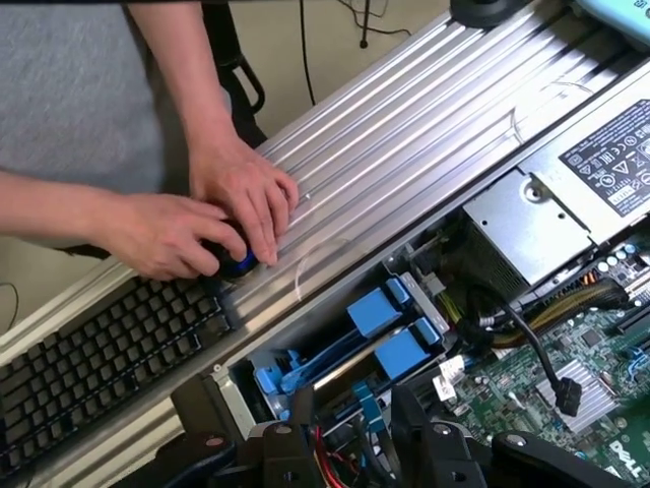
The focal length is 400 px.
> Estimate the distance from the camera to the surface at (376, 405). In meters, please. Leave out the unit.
0.216
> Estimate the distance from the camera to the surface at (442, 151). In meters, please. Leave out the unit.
0.451
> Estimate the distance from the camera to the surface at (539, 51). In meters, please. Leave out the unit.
0.453
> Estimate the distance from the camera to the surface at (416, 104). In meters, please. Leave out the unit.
0.475
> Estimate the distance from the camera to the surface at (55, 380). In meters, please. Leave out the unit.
0.461
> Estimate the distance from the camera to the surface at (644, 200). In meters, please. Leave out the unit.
0.226
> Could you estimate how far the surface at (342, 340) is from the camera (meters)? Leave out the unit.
0.281
